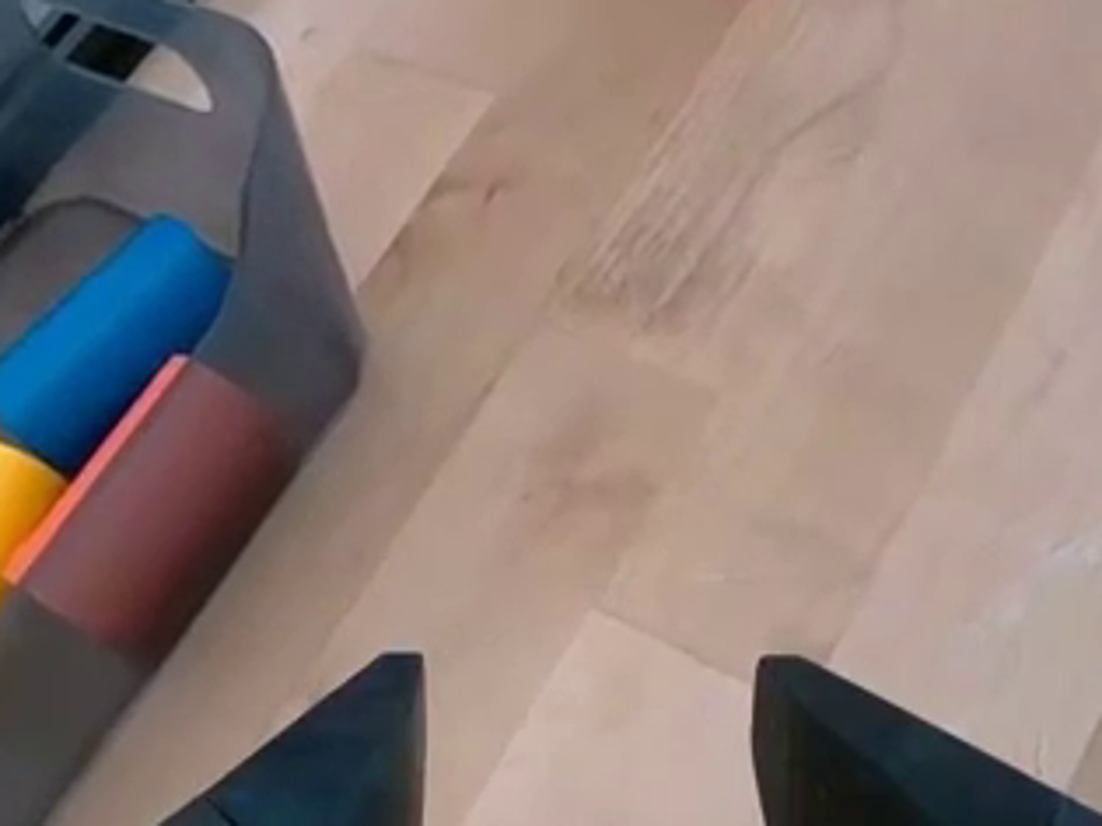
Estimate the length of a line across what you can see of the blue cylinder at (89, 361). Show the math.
Actual size ≈ 6.1 cm
Opposite edges: (14, 436), (205, 246)
Apparent size = √((205 − 14)² + (436 − 246)²) = 269 px
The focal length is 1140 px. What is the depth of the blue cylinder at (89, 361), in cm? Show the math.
Distance from the camera = focal length × actual size / apparent size = 1140 × 6.1 / 269 = 25.9 cm
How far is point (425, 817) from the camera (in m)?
0.225
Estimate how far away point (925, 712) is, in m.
0.213
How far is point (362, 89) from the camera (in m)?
0.314
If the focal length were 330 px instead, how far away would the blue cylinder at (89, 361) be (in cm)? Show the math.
Distance from the camera = focal length × actual size / apparent size = 330 × 6.1 / 269 = 7.5 cm
